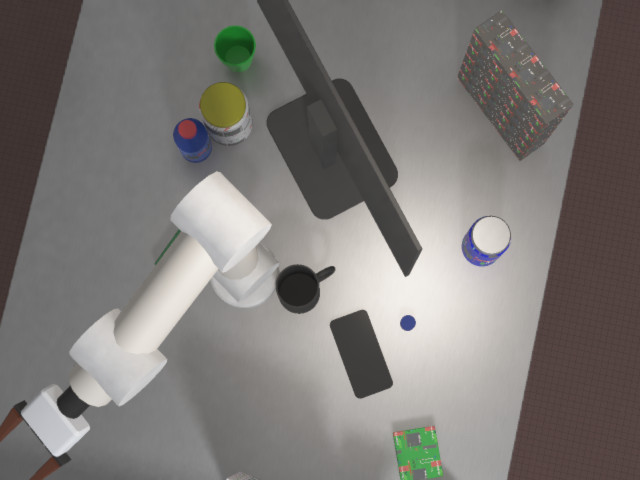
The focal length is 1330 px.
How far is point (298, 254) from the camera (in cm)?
234.7
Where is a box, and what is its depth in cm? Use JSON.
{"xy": [512, 86], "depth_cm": 210.9}
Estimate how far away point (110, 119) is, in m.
2.384
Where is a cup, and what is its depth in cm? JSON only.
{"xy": [235, 47], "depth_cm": 239.6}
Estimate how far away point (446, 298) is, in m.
2.334
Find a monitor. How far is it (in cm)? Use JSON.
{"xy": [332, 136], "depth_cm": 212.5}
